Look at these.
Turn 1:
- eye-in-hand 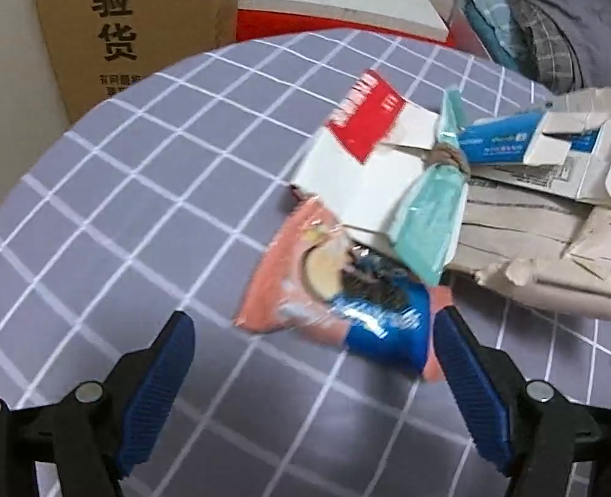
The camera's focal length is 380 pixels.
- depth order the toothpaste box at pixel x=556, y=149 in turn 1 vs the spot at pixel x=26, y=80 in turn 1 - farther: spot at pixel x=26, y=80 in turn 1
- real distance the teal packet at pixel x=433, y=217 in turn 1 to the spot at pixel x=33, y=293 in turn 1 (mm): 186
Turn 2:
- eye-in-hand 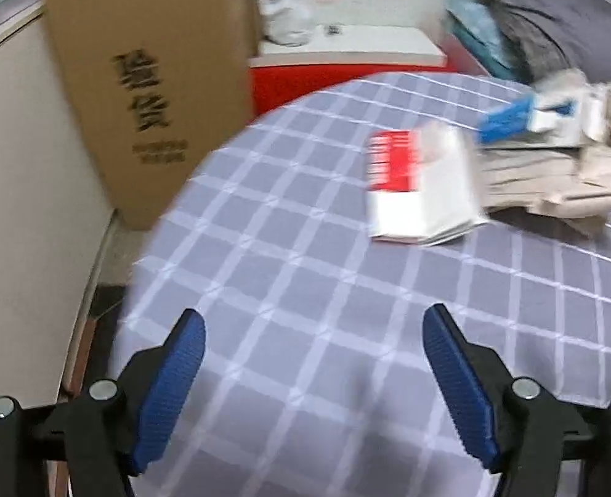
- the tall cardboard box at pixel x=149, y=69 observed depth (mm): 753
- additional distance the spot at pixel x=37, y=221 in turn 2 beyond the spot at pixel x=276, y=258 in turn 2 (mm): 501
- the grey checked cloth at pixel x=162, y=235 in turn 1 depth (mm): 167
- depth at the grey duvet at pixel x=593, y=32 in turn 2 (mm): 756
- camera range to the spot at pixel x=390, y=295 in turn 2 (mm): 207
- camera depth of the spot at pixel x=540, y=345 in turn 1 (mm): 161
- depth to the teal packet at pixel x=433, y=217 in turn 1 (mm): 161
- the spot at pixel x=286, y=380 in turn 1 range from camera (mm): 142
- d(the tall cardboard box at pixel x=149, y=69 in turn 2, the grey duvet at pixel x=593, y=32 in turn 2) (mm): 1262
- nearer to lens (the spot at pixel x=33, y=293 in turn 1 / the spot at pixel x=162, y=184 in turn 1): spot at pixel x=33, y=293 in turn 1
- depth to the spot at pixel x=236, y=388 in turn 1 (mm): 138
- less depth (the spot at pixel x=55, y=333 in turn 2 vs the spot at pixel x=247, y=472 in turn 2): spot at pixel x=247, y=472 in turn 2
